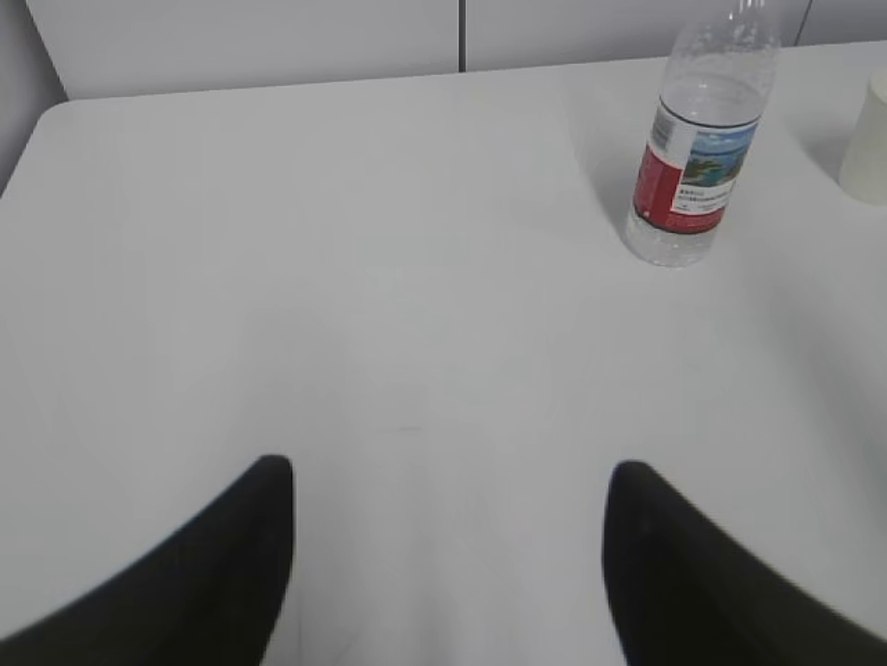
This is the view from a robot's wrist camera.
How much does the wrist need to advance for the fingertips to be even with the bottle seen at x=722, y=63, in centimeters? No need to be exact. 27cm
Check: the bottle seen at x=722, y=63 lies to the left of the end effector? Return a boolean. false
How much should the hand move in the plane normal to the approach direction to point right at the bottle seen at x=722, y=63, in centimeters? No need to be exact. 13cm right, 7cm up
